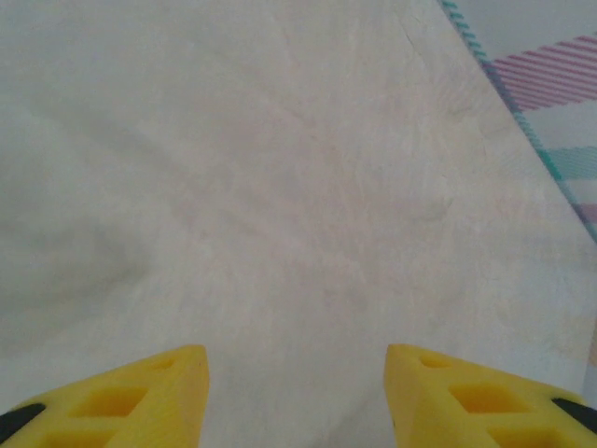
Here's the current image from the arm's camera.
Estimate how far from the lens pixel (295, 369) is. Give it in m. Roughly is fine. 0.20 m
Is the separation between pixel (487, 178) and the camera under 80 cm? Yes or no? yes
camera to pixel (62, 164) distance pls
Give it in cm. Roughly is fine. 13 cm
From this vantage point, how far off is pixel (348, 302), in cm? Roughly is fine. 23 cm
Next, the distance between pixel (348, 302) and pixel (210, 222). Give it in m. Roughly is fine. 0.11 m
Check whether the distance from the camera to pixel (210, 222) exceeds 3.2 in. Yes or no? yes
